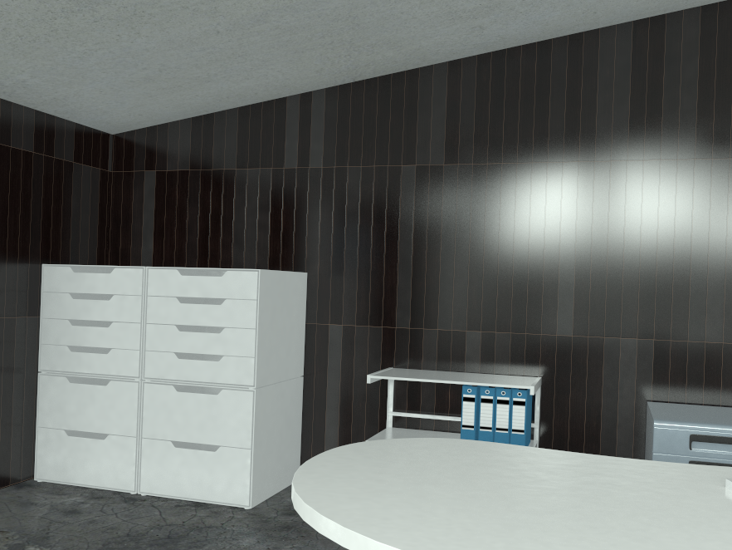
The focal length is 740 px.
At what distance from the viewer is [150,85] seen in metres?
3.82

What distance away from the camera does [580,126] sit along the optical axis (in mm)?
3708

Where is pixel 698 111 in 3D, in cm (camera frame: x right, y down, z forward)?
(160, -79, 354)

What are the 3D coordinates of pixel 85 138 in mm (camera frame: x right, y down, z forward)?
(-1638, -798, 4349)

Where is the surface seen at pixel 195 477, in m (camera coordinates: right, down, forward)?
(-0.85, 1.01, 3.67)

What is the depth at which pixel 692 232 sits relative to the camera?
138 inches

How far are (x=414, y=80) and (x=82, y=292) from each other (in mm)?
2093

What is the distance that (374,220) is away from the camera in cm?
402

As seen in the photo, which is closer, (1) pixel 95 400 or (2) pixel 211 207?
(1) pixel 95 400

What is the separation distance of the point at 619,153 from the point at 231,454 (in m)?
2.43

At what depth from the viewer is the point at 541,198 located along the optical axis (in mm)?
3746

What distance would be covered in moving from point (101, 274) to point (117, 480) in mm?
1069

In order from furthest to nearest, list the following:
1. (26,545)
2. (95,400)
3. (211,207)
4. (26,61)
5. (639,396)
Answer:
1. (211,207)
2. (95,400)
3. (639,396)
4. (26,61)
5. (26,545)

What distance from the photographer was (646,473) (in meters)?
1.46

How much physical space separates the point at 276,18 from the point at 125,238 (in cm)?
192

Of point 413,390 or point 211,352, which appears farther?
point 413,390

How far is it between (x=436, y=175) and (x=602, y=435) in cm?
158

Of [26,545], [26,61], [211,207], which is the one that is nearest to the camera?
[26,545]

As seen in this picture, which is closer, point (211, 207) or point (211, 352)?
point (211, 352)

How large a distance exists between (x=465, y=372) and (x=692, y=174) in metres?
1.48

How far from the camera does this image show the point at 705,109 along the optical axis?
353 cm

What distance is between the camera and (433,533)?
108 cm

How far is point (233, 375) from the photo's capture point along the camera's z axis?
360 cm
